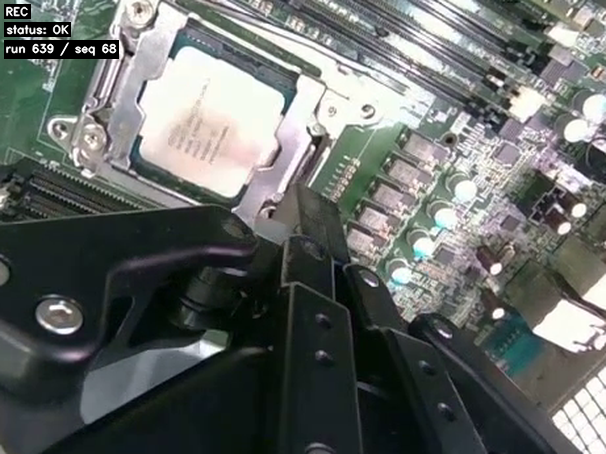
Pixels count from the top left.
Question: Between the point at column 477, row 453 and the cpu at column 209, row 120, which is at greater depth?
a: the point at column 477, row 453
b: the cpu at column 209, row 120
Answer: b

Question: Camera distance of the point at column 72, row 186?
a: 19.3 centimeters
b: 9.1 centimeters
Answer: a

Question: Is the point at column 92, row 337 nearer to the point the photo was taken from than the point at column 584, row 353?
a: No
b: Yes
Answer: b

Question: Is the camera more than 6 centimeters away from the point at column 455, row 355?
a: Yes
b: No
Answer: a

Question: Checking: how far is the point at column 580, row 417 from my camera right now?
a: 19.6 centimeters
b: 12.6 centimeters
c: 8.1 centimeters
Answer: a

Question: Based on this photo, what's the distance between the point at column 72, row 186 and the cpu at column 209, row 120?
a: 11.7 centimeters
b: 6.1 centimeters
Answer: b

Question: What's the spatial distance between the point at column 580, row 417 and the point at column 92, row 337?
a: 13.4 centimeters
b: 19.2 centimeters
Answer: b

